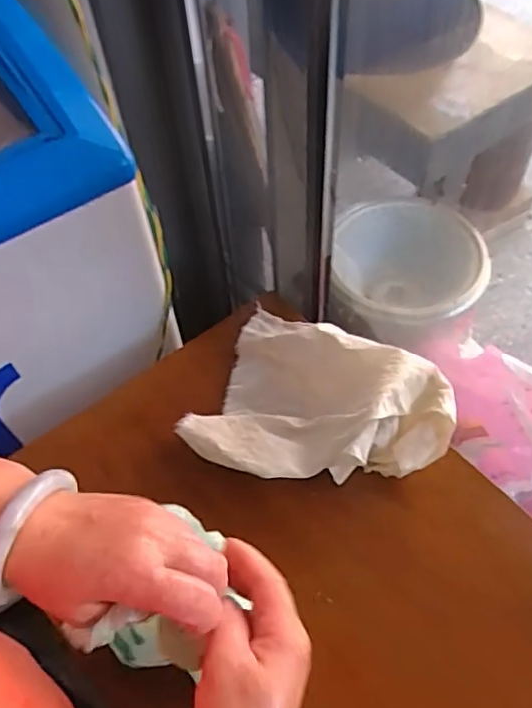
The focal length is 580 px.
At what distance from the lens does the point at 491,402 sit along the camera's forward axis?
3.226ft

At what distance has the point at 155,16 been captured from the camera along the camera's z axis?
3.204ft

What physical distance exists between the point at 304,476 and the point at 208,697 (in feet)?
1.190

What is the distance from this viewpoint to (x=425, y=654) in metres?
0.518

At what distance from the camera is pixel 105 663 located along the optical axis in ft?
1.670

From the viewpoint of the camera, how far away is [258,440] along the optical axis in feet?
2.097

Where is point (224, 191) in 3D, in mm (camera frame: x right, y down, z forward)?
(-59, -273, 1153)

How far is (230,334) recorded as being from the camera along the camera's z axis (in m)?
0.752

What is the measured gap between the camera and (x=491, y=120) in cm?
110.2

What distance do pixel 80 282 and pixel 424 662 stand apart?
514mm

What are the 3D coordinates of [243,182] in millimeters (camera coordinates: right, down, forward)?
(-22, -276, 1097)

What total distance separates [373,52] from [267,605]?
0.865 meters

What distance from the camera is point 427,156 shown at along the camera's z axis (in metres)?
1.069

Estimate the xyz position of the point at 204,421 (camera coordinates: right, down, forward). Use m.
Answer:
(-0.061, 0.090, 0.655)

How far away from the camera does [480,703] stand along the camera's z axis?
0.488 meters
